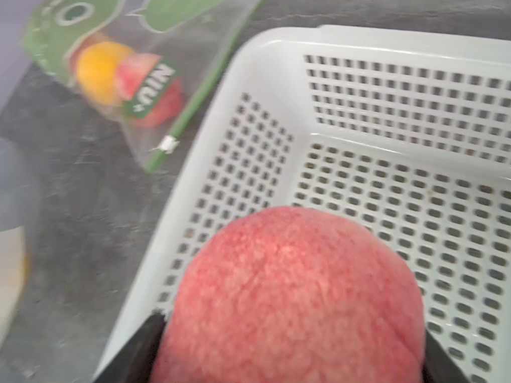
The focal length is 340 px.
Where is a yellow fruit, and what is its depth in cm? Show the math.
Position in the image: (97, 61)
Opposite edges: (93, 101), (109, 41)
Span in the image = sqrt((109 - 93)^2 + (101 - 41)^2) = 62 px
Real span ≈ 6.7 cm
Distance from the camera = focal length * real span / span in the image = 340 * 6.7 / 62 = 36.7 cm
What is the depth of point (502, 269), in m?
0.243
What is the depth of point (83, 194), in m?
0.413
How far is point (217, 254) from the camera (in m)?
0.079
